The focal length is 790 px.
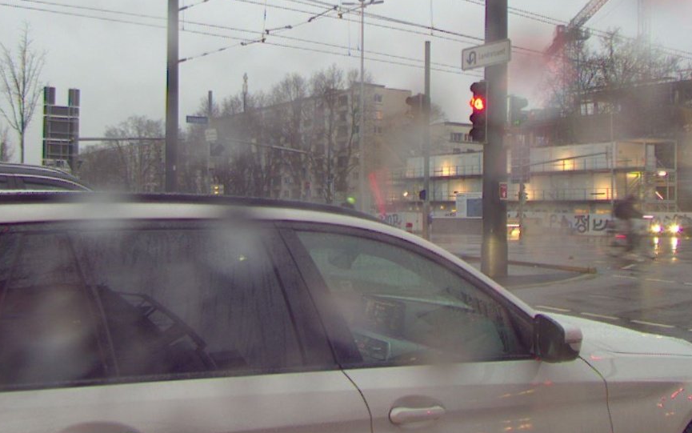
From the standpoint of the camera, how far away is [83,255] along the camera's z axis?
205 centimetres

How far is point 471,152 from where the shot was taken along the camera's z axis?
50.0 feet

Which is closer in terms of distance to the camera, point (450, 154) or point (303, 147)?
point (450, 154)

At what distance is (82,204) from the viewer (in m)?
2.07

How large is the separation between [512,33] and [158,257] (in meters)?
13.4

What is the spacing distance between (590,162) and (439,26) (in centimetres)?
6816

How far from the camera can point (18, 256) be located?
1.97 meters

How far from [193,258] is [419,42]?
13606 mm

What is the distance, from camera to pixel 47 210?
1.99 m

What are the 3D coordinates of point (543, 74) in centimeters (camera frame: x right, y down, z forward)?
(358, -251, 1492)

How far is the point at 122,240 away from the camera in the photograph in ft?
7.06

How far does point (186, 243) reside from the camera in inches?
86.9

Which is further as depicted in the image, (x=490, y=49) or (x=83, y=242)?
(x=490, y=49)

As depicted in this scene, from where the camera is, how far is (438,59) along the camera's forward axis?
1548 centimetres

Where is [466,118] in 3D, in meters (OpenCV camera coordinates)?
(2.28, -1.80, 15.42)

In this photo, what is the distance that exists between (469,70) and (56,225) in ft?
45.4

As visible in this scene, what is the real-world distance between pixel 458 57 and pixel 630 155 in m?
68.0

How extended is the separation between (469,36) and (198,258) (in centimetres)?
1362

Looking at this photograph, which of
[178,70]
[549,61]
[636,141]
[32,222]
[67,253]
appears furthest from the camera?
[636,141]

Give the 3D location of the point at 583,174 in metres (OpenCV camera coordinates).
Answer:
(23.01, -4.05, 80.36)

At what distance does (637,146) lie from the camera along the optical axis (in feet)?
264

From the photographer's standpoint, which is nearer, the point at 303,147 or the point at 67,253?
the point at 67,253

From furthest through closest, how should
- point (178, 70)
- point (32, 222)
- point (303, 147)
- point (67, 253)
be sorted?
1. point (303, 147)
2. point (178, 70)
3. point (67, 253)
4. point (32, 222)
